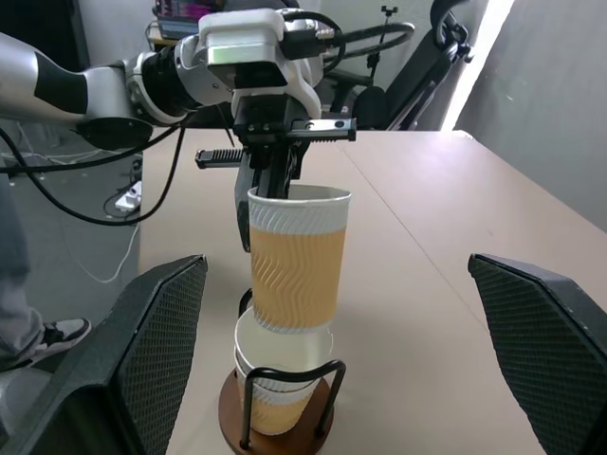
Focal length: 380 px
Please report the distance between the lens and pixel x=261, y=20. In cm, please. 19.9cm
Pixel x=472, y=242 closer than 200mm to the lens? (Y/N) N
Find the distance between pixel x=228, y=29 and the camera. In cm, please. 20.4cm
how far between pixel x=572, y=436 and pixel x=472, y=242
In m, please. 0.557m
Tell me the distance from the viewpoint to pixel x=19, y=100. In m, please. 0.314m
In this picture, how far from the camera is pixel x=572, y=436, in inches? 2.6in
